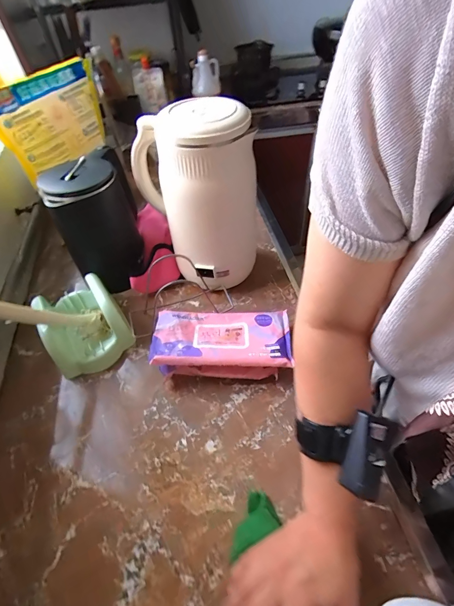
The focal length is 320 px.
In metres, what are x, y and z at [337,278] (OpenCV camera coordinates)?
(0.091, -0.020, 0.262)

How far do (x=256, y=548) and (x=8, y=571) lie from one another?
0.930 ft

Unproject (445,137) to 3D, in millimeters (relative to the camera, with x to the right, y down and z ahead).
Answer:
(105, -80, 154)

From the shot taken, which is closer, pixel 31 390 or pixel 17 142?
pixel 31 390

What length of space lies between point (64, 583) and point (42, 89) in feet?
2.552

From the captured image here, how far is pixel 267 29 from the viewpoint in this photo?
1267mm

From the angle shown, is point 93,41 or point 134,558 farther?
point 93,41

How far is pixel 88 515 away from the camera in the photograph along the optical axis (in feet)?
1.293

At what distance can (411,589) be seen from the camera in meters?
0.336

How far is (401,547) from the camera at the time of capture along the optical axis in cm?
35.5

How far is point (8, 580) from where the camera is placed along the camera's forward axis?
35.7cm

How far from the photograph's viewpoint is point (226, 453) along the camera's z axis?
0.430 m

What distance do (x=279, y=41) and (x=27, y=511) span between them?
168.6cm

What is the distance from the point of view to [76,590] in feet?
1.150

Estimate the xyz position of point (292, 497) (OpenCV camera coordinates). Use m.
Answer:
(0.081, 0.239, 0.393)

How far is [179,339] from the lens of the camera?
1.593 ft

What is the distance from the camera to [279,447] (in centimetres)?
43.2

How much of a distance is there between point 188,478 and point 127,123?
1.056 metres

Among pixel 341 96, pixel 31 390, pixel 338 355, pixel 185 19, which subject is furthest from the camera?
pixel 185 19

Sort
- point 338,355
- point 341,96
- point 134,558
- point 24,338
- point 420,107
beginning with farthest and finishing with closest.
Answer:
point 24,338 > point 134,558 > point 338,355 > point 341,96 > point 420,107

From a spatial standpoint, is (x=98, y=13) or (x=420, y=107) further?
(x=98, y=13)

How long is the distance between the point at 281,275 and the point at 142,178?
0.317m

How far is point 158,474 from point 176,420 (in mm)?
72
